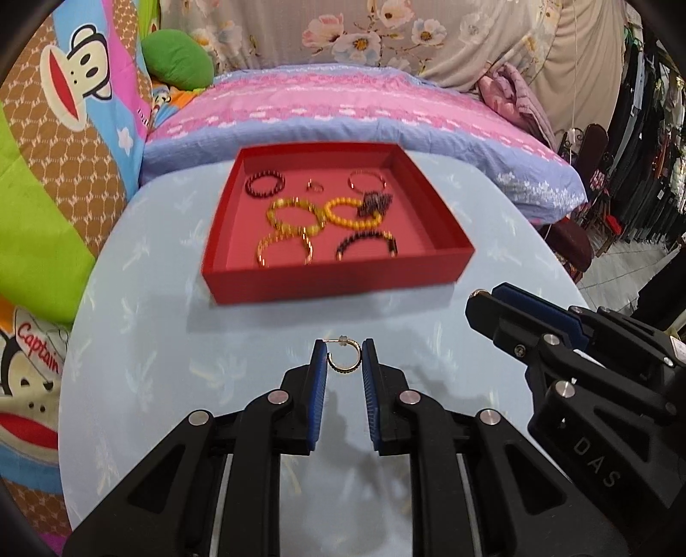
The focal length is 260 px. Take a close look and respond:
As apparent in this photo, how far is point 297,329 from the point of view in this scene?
0.221 metres

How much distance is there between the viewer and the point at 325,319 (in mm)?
229

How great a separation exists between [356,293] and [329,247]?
65mm

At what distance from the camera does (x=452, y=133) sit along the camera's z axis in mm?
501

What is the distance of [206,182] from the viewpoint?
14.09 inches

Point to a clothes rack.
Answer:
[652,150]

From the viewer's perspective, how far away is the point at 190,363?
19.0cm

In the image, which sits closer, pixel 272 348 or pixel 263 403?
pixel 263 403

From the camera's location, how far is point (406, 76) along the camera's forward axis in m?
0.884

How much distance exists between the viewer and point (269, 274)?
0.201 metres

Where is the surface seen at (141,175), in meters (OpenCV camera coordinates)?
(-0.425, -0.218, 0.404)

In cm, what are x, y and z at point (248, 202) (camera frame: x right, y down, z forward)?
(-12.5, -10.0, 32.3)

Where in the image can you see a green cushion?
[178, 58]

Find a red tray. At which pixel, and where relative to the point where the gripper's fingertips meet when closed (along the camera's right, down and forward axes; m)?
(335,281), offset (-0.006, -0.032, 0.091)

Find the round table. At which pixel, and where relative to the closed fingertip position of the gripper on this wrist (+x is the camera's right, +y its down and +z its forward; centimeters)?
(150,343), offset (-18.0, 2.6, 6.3)

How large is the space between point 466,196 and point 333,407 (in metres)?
0.366

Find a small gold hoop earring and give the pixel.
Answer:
(343,369)

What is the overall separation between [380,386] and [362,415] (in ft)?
0.377

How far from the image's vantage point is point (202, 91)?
2.111ft

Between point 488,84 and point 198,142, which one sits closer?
point 198,142

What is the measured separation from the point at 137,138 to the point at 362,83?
775 mm

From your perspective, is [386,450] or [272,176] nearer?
[386,450]
